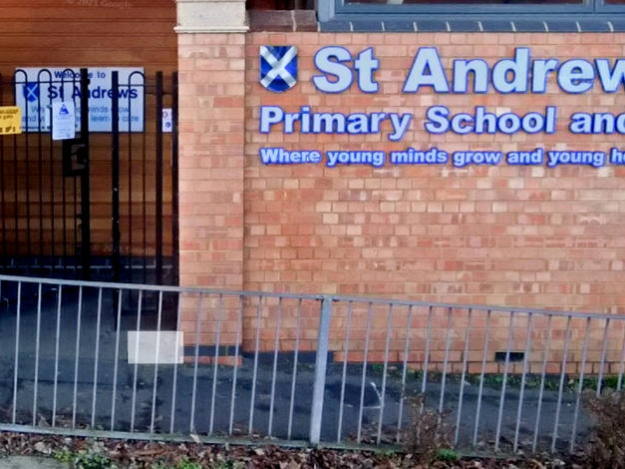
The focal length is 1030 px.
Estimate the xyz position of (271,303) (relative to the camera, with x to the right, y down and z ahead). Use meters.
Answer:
(-0.30, 0.51, 7.55)

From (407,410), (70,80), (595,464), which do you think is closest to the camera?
(595,464)

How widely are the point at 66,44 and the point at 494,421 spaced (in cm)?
570

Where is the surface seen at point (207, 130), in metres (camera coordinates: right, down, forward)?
(-0.73, -0.73, 7.16)

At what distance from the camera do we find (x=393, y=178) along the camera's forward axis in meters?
7.34

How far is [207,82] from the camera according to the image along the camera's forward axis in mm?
7093

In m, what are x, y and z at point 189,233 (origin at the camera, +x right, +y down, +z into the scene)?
(-0.87, -0.01, 7.32)

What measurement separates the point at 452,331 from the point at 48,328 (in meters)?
3.22

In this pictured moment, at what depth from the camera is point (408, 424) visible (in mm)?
6293

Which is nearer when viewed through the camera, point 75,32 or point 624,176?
point 624,176

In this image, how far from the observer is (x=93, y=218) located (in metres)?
10.1

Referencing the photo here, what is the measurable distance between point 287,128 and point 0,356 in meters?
2.69

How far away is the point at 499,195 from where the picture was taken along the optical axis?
7.37 meters

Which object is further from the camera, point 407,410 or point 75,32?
point 75,32

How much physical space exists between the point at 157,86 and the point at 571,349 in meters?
3.68

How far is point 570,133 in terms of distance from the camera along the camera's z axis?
23.8ft

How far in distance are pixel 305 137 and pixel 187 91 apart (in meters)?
0.88

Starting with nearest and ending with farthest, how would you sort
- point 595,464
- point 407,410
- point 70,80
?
point 595,464 < point 407,410 < point 70,80

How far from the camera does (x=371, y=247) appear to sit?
24.5 feet

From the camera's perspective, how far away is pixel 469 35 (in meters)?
7.11

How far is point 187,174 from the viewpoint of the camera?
23.7 ft

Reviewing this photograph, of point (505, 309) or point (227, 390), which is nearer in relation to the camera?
point (505, 309)

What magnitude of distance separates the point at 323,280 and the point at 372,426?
4.68 ft
